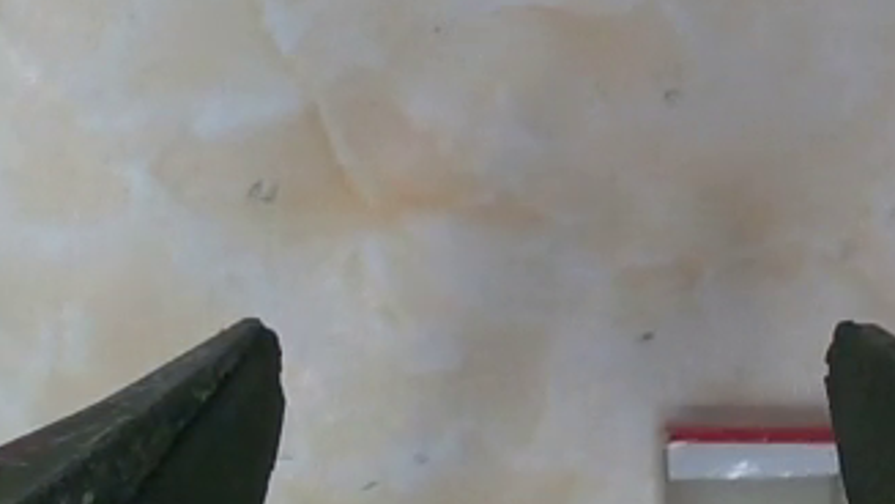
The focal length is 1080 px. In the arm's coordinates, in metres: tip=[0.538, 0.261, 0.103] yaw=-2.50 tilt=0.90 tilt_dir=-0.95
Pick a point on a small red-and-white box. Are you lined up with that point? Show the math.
Small red-and-white box: pixel (756, 499)
Where the gripper would land, going straight down: (556, 300)
Gap right in the image ~ 0.043 m
Gap up in the image ~ -0.042 m
Image right, in the arm's axes = (cos(yaw), sin(yaw)) = (cos(-2.50), sin(-2.50)) = (-0.801, -0.598)
Image up, in the arm's axes = (-sin(yaw), cos(yaw)) = (0.598, -0.801)
Move = gap right * image right + gap up * image up = 0.043 * (-0.801, -0.598) + (-0.042) * (0.598, -0.801) = (-0.060, 0.008) m
Goal = tip + move = (0.538, 0.261) + (-0.060, 0.008) = (0.478, 0.269) m
Distance to move = sqrt((-0.060)**2 + 0.008**2) = 0.061 m
Lined up (within 0.02 m)? 0.061 >= 0.02, so no
